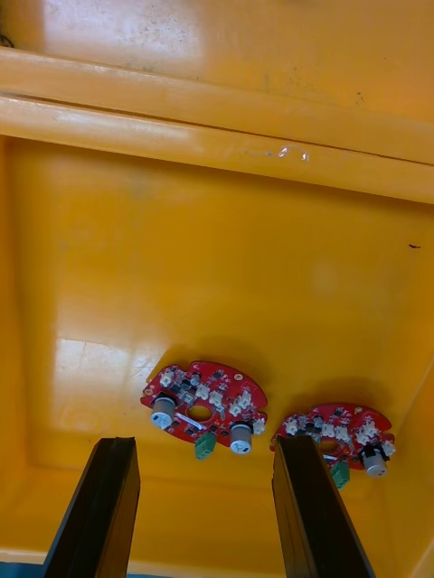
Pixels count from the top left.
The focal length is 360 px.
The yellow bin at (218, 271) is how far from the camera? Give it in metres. 0.234
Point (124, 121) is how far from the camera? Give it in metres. 0.141
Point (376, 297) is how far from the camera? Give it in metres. 0.241
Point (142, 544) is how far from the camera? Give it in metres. 0.271
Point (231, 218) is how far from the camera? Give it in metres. 0.220
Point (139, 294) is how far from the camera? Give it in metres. 0.242
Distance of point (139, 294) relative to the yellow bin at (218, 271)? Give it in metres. 0.056
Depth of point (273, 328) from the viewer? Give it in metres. 0.251
